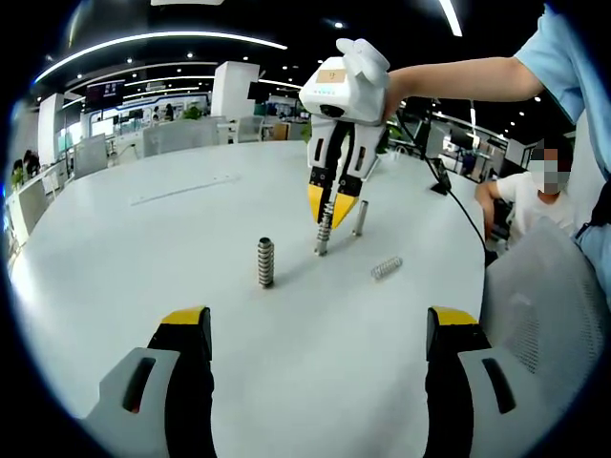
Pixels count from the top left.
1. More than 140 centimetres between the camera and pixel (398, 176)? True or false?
False
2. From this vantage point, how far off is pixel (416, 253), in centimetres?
29.8 centimetres
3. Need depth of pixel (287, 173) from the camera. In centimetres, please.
58.9 centimetres
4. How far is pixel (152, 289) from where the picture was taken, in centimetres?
16.5 centimetres
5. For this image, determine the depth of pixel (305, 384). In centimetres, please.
12.1 centimetres
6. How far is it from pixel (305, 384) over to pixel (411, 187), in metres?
0.695 metres
